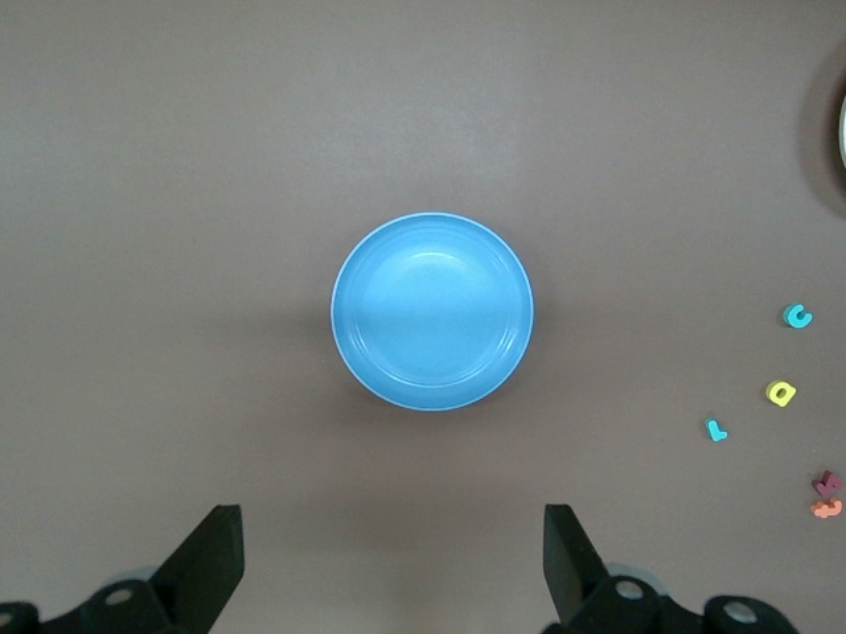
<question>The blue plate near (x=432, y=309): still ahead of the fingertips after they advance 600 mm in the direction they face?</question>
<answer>no</answer>
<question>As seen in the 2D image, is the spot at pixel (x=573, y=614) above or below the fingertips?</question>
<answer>below</answer>
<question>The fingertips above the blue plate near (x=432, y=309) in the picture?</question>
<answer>no</answer>
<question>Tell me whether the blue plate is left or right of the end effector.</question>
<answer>right</answer>
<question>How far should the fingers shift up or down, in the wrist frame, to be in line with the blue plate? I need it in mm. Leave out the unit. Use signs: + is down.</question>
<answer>-44</answer>
